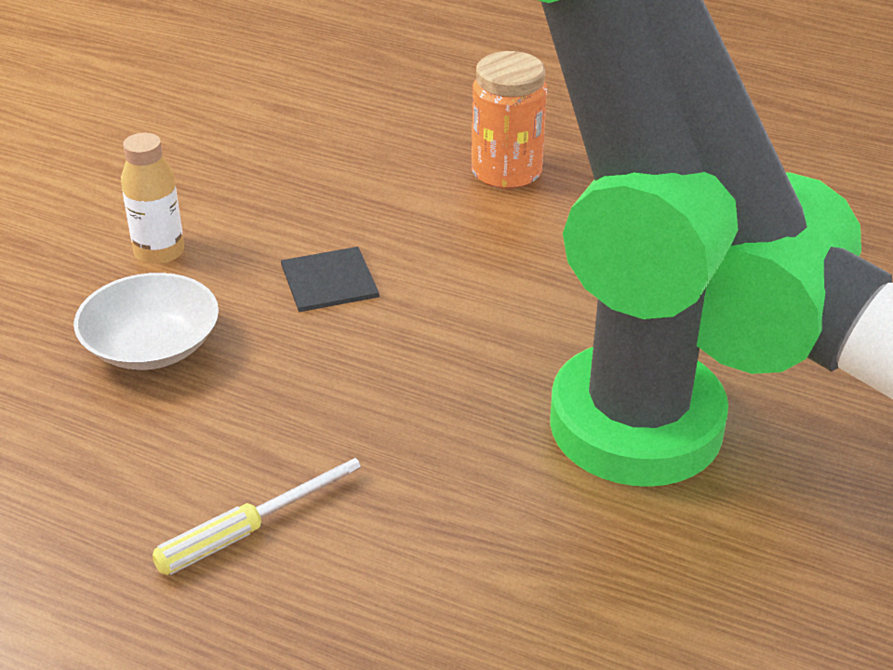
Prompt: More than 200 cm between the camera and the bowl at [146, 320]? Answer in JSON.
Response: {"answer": false}

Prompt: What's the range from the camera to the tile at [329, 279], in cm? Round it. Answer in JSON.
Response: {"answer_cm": 112}

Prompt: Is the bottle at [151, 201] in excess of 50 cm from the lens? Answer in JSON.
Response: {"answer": true}

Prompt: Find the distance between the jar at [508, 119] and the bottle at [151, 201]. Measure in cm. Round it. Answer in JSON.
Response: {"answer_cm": 32}

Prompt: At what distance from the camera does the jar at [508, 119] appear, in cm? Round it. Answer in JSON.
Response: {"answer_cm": 118}

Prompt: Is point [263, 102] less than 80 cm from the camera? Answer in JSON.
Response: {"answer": false}

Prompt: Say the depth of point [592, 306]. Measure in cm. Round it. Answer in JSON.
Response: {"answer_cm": 110}

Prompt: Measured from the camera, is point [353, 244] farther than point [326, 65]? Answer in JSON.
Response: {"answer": false}

